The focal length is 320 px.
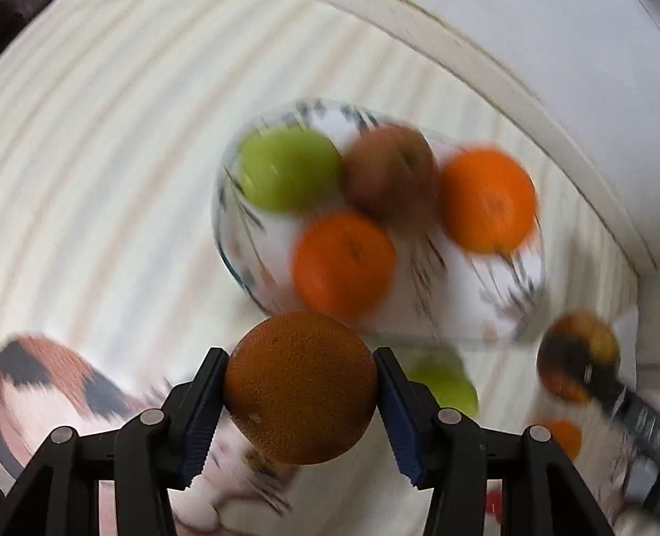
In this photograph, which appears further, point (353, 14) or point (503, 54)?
point (353, 14)

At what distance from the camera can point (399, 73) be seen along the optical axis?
273 mm

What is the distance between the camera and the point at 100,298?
0.182 metres

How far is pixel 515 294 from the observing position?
0.842 feet

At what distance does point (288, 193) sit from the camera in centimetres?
17.8

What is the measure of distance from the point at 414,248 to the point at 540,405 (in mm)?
243

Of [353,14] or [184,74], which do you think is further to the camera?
[353,14]

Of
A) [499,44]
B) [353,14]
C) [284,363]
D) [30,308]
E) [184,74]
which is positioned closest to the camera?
[284,363]

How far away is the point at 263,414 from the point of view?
87 millimetres

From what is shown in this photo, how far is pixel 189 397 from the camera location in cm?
7.9

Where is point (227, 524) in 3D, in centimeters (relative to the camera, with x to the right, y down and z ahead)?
(-7.4, 20.2, 18.4)

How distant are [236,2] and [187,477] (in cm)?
37.0

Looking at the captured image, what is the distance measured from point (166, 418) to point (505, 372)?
298 millimetres

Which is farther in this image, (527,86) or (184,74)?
(527,86)

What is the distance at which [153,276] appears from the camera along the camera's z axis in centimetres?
19.5

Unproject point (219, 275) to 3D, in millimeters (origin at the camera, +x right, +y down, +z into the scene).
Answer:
(-74, 5, 208)

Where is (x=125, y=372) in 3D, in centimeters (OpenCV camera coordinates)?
(-13.8, 7.3, 18.1)

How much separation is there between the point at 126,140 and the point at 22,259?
127 mm

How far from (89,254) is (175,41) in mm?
204

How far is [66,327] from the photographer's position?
6.72 inches

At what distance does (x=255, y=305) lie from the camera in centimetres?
21.2

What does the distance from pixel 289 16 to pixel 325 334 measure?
312 mm

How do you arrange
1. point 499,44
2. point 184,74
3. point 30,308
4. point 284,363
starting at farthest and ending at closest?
point 499,44
point 184,74
point 30,308
point 284,363
